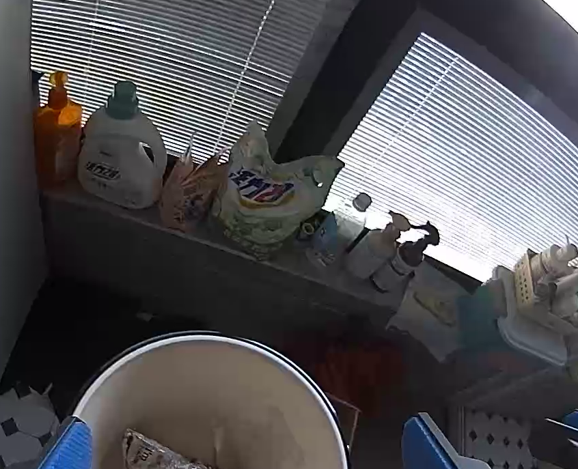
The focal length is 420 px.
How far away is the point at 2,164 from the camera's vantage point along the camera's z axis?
1.682ft

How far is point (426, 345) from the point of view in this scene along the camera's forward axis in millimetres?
965

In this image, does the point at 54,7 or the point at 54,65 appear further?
the point at 54,65

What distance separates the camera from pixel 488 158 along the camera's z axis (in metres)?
0.724

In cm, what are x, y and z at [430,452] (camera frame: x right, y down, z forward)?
(3.7, 5.3, 9.1)

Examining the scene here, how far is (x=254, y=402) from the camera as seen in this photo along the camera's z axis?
393mm

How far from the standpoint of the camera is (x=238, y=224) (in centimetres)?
74.7

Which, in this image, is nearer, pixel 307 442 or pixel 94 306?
pixel 307 442

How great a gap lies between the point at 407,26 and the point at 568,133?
0.358m

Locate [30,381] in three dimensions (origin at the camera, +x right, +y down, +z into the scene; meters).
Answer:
(-0.613, 0.333, 0.814)

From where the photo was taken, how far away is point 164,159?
28.22 inches

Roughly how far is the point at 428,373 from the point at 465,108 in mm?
736

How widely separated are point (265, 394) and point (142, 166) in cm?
48.5

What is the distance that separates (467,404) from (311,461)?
3.669ft

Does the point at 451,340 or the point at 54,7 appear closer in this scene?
the point at 54,7

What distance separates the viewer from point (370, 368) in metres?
0.963

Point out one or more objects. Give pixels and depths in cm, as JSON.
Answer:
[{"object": "bin", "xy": [326, 418], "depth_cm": 33.9}]

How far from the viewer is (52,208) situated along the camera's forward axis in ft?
2.430
